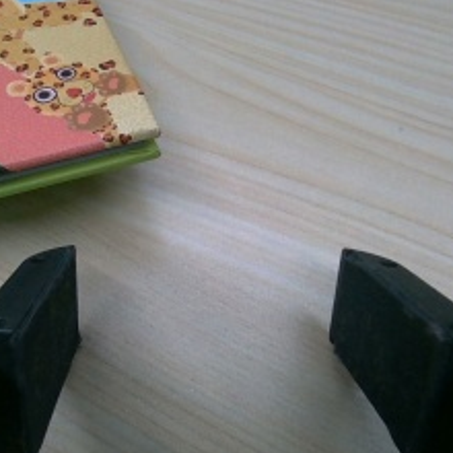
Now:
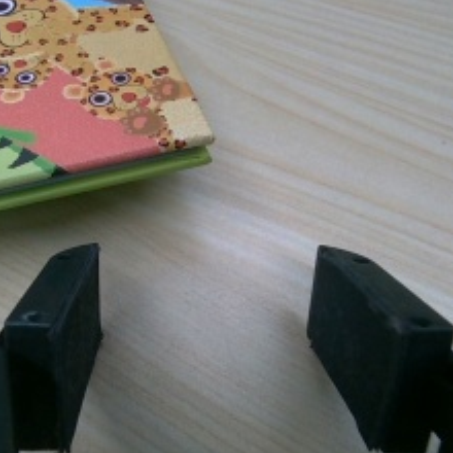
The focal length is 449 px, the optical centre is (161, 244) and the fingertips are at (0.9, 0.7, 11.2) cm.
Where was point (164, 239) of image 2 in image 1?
[119, 235]
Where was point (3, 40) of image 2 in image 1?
out of view
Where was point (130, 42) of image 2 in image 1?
[77, 36]
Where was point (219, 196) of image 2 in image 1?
[174, 190]
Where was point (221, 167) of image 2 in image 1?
[176, 160]
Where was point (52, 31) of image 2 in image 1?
out of view
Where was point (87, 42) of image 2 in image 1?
[33, 37]
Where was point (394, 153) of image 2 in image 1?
[352, 141]
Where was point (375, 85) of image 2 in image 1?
[334, 74]
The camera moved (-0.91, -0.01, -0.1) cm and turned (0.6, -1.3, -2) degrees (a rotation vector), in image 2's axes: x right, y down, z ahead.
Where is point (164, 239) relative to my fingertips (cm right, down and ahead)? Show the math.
In image 1: (119, 235)
Lens distortion: small
Corrected for the turn = (119, 235) rotated by (-0.6, 1.3, 2) degrees = (130, 238)
Disparity in x = 130 − 164 = -34 px
Pixels from centre = 130 − 161 = -31 px
Depth = (focal length × move right − pixels from centre × move ahead) / disparity = (449 × (-0.91) − (-31) × (-0.1)) / (-34) = (-408.59 − 3.1) / (-34) = -411.69 / (-34) = 12.1 cm
Right of the camera = (x − centre x) × depth / focal length = (164 − 161) × 12.1 / 449 = 0.1 cm
Down from the camera = (y − centre y) × depth / focal length = (239 − 244) × 12.1 / 449 = -0.1 cm
Offset = (right, down, depth) − fingertips = (0.1, -0.1, 12.1) − (0.9, 0.7, 11.2) = (-0.8, -0.8, 0.9) cm
Would the fingertips close on that exact spot? maybe
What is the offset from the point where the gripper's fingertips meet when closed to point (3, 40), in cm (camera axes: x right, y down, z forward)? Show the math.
In image 1: out of view, so can't triangulate
Depth by eye ≈ 11.8 cm
Right of the camera = (x − centre x) × depth / focal length = (3 − 161) × 11.8 / 449 = -4.2 cm
Down from the camera = (y − centre y) × depth / focal length = (40 − 244) × 11.8 / 449 = -5.4 cm
Offset = (right, down, depth) − fingertips = (-4.2, -5.4, 11.8) − (0.9, 0.7, 11.2) = (-5.1, -6.1, 0.6) cm
Would the fingertips close on that exact spot? no
